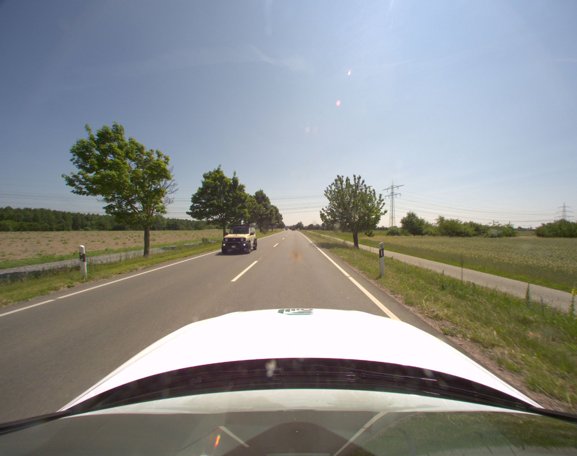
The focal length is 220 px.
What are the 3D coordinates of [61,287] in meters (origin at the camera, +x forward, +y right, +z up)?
(5.73, -6.12, -1.60)

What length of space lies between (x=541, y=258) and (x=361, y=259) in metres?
10.6

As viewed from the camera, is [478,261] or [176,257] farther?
[478,261]

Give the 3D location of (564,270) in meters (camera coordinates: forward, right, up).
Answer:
(10.14, 12.77, -2.02)

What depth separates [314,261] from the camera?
9687mm

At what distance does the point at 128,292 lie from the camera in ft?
17.1

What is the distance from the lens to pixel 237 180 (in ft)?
90.4

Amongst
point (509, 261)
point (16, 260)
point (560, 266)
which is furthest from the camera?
point (16, 260)

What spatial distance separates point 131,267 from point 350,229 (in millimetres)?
18229

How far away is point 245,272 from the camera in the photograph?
24.6ft

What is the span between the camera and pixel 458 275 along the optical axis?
11892 mm

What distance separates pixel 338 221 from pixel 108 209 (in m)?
16.4

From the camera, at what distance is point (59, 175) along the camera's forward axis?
11906 millimetres

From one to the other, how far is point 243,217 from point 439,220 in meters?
49.0

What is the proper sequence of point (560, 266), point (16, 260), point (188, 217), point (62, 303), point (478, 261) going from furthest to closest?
point (188, 217) → point (16, 260) → point (478, 261) → point (560, 266) → point (62, 303)

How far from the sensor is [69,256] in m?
16.1

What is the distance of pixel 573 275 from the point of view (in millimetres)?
9652

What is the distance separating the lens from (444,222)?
45.5m

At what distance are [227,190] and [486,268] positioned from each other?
25773mm

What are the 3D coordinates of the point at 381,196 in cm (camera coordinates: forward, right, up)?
(1872, 775, 255)

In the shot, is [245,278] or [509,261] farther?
[509,261]

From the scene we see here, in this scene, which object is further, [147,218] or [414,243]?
[414,243]

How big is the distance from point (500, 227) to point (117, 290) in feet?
208
